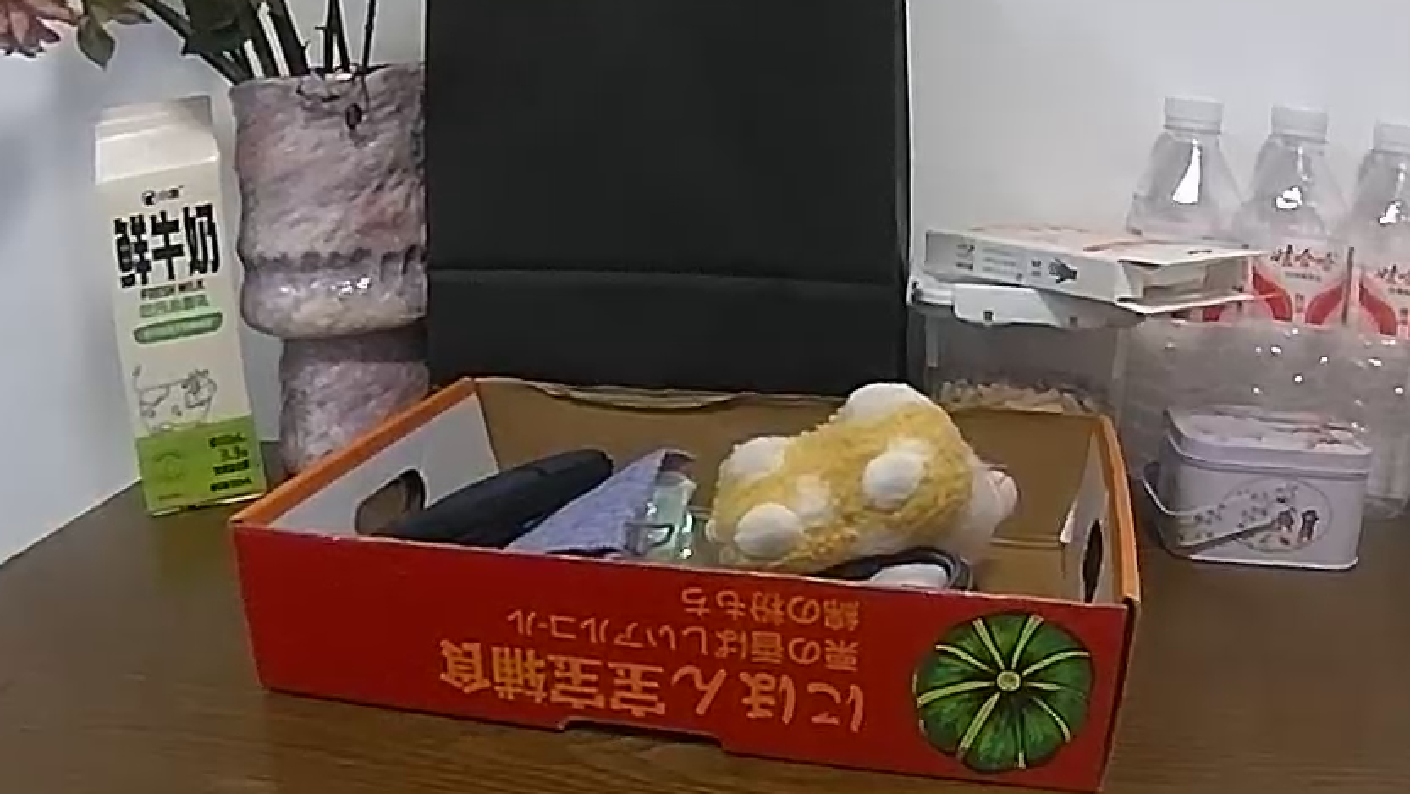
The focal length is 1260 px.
If you measured the yellow plush toy near [889, 473] with a tape, what would you get along its longest side, in millimetres? -> Around 107 mm
